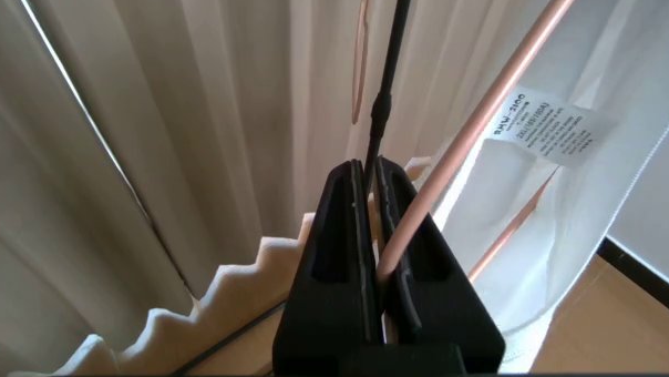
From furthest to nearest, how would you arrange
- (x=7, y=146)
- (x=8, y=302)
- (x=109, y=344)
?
(x=109, y=344) > (x=8, y=302) > (x=7, y=146)

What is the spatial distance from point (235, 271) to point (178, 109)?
26.00 inches

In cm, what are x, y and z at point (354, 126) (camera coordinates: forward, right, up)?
(101.5, 5.8, 17.4)

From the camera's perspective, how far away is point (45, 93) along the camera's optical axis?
1.770 ft

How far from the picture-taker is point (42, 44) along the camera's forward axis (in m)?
0.50

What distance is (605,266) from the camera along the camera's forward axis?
50.24 inches

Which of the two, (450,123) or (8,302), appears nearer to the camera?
(8,302)

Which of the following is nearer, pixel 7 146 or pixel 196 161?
pixel 7 146

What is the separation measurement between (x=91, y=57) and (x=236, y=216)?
0.54 metres

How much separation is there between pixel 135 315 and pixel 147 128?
0.64 m

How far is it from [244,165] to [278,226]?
1.071 feet

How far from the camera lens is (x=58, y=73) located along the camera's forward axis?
0.53 meters

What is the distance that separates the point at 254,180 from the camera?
3.046 ft

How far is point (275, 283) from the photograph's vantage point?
1.20 m

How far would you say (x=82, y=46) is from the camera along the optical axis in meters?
0.52

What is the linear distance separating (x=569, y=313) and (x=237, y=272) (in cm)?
110.7

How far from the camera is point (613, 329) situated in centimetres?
112.7

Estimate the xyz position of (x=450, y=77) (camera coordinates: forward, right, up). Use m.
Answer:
(1.047, 0.340, 0.327)

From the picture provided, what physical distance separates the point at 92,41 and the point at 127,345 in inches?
37.62

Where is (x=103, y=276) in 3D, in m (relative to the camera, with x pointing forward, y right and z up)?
(0.860, -0.553, -0.211)

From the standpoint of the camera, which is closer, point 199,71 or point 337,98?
point 199,71

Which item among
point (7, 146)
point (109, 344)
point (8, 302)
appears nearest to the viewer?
point (7, 146)

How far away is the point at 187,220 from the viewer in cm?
88.6
